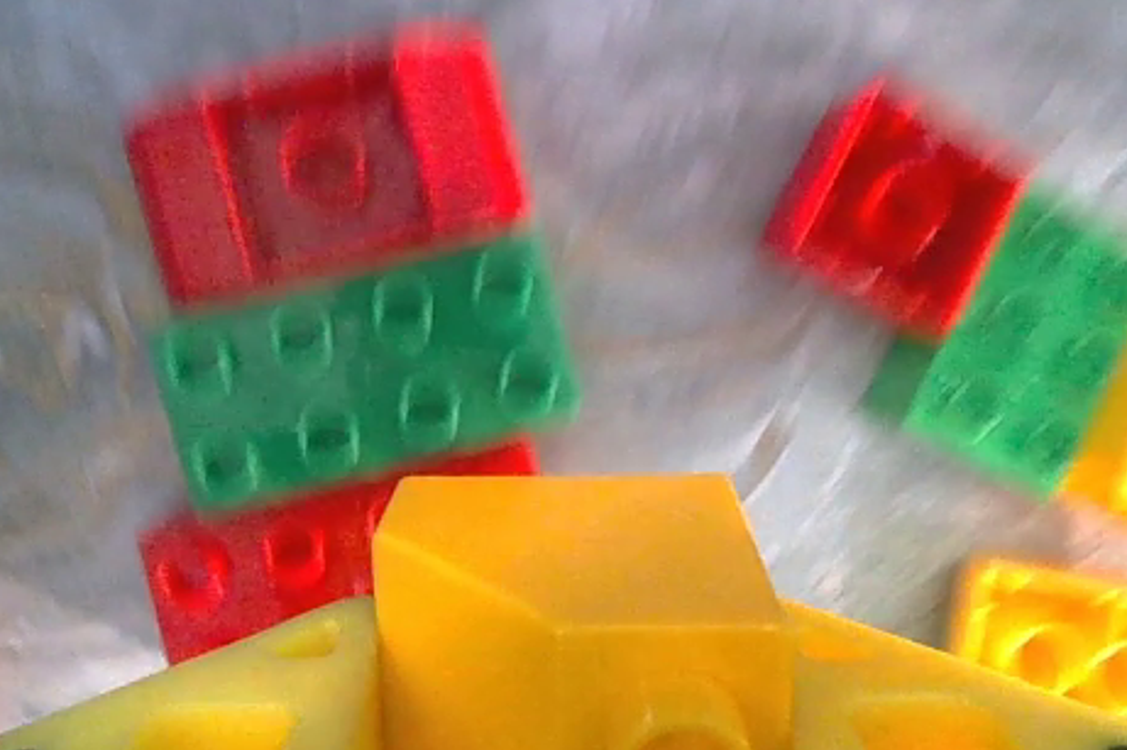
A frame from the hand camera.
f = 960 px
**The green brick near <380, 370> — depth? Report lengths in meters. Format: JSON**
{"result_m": 0.151}

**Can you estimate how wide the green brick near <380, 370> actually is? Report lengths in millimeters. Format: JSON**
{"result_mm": 30}

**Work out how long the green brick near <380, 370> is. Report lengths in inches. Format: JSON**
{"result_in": 2.5}

